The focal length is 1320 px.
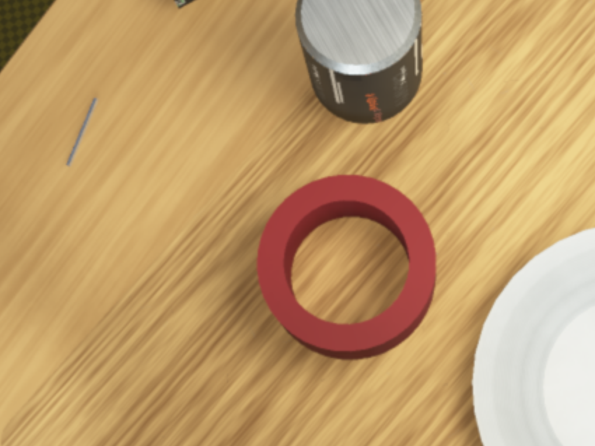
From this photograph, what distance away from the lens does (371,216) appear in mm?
835

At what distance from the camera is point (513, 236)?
33.02 inches

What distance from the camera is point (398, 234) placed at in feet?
2.704

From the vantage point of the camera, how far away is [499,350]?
80.9 centimetres

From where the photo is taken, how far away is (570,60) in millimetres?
860

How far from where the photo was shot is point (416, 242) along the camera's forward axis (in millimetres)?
795

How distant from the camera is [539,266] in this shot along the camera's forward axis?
0.815 metres
